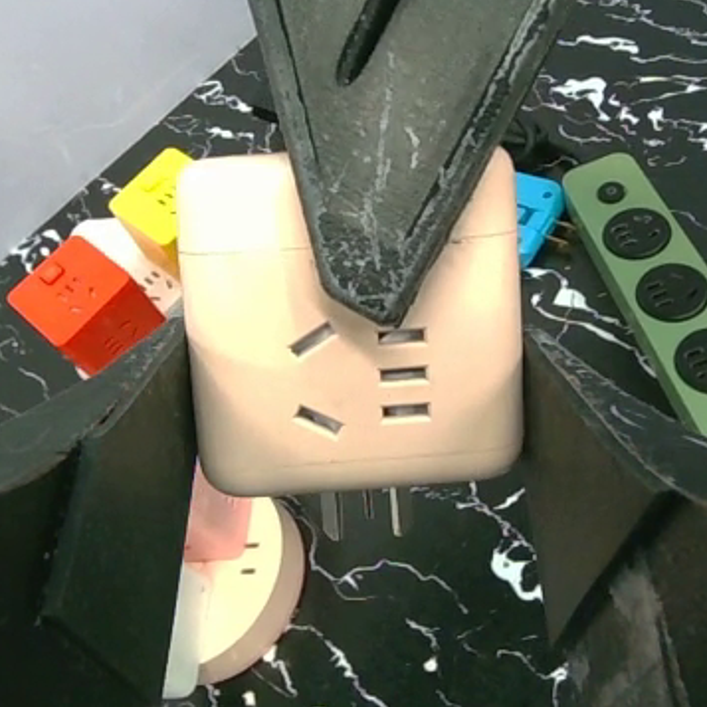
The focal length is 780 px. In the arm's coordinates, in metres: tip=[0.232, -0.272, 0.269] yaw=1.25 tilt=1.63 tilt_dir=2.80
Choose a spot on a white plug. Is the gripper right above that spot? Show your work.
White plug: pixel (315, 401)
Spot straight below the gripper: (367, 350)
Offset right in the image ≈ -0.003 m
Offset up in the image ≈ -0.021 m
Image right, in the arm's axes = (cos(yaw), sin(yaw)) = (cos(1.25), sin(1.25)) = (0.315, 0.949)
Image up, in the arm's axes = (-sin(yaw), cos(yaw)) = (-0.949, 0.315)
Move = offset right × image right + offset up × image up = -0.003 × (0.315, 0.949) + (-0.021) × (-0.949, 0.315) = (0.019, -0.009) m
Target = tip + move = (0.232, -0.272) + (0.019, -0.009) = (0.251, -0.281) m
Distance to move = √(0.019² + (-0.009)²) = 0.021 m
Lined up (within 0.02 m)? 0.021 ≥ 0.02, so no
